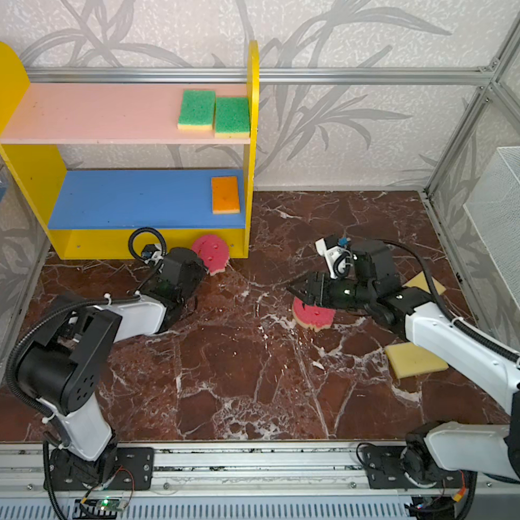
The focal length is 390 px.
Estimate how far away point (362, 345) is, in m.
0.924
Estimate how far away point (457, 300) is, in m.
0.993
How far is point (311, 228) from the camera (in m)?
1.153
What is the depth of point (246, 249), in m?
1.052
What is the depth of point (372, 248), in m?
0.679
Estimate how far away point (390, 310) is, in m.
0.628
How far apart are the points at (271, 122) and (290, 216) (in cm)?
28.2
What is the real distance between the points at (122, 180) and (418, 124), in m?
0.842
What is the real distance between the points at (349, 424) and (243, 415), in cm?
21.9
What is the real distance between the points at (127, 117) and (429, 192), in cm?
97.7
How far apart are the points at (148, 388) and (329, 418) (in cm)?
39.1
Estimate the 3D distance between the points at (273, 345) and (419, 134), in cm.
73.8
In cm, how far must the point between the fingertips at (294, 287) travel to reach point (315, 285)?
9.1
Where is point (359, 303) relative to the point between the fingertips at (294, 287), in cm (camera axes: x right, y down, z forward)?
9.7, 0.8, -12.9
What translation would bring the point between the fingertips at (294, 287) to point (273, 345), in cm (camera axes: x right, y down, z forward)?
-3.8, 14.7, 7.1
